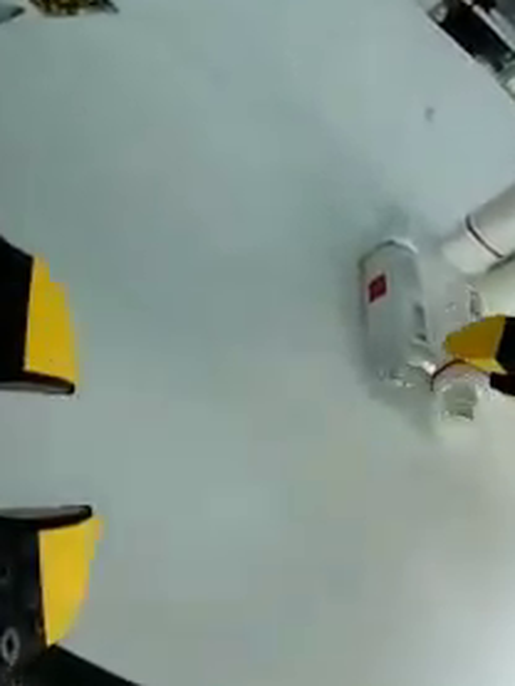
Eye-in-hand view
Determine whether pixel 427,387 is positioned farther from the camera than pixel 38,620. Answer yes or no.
Yes.

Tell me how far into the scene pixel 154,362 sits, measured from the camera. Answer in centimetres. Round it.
Approx. 21 cm.

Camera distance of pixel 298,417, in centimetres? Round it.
Approx. 23 cm.

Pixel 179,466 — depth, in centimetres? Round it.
Approx. 19 cm.

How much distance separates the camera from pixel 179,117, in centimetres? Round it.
Approx. 29 cm.

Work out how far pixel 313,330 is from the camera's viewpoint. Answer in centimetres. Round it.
Approx. 27 cm.

